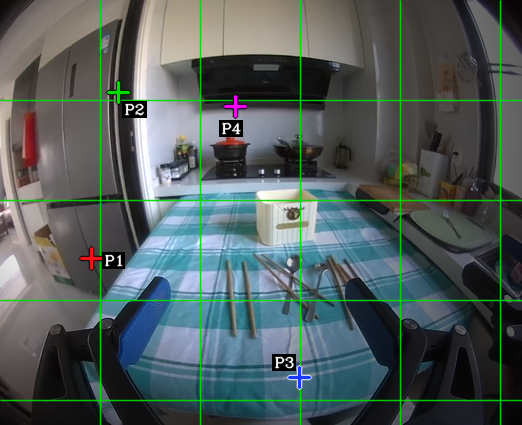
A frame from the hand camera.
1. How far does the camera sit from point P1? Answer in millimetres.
1049 millimeters
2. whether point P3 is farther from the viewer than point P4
No
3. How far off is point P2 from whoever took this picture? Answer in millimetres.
711 millimeters
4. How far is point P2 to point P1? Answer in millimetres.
1057 millimeters
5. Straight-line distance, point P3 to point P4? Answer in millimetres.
1523 millimeters
